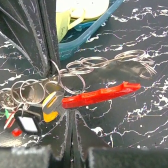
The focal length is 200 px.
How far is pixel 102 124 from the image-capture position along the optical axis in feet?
1.40

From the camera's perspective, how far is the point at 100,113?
1.442ft

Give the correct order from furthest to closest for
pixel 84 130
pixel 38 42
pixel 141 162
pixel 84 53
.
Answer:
pixel 84 53 > pixel 38 42 > pixel 84 130 > pixel 141 162

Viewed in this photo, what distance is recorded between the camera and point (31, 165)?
40 millimetres

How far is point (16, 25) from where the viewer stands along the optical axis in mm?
156

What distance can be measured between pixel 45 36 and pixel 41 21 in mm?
12

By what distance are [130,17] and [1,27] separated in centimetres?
54.8

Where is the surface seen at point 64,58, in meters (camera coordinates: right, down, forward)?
(-0.051, -0.064, 0.498)

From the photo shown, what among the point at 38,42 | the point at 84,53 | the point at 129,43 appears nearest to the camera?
the point at 38,42

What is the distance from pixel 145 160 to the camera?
0.109 ft

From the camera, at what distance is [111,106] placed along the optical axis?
0.45 m

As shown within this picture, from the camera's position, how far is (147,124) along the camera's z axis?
444 millimetres

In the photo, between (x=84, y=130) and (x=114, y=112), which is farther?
(x=114, y=112)

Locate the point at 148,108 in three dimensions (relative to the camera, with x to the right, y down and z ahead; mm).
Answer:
(150, 58, 466)

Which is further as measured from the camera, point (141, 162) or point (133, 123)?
point (133, 123)

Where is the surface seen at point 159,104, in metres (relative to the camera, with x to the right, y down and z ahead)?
(0.180, 0.050, 0.478)

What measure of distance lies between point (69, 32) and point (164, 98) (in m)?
0.31

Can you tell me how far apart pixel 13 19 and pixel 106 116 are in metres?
0.33

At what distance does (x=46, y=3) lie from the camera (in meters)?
0.14

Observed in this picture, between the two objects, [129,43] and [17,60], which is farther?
[129,43]

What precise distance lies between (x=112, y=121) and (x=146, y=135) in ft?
0.26

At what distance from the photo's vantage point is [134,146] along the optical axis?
411mm

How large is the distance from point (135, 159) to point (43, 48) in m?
0.13
